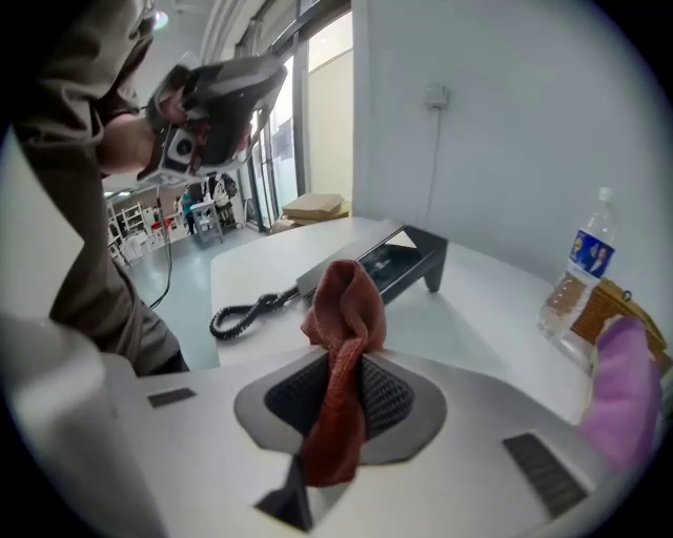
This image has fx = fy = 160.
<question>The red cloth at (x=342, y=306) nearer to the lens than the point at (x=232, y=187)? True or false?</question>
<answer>True.</answer>
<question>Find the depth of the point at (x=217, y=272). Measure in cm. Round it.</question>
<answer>32 cm.</answer>
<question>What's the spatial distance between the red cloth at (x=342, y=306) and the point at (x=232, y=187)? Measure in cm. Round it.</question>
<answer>380 cm.</answer>
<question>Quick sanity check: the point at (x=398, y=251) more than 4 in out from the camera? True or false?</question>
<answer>True.</answer>
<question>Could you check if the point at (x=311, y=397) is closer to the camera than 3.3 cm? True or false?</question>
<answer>False.</answer>
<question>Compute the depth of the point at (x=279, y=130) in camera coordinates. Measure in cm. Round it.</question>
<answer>144 cm.</answer>
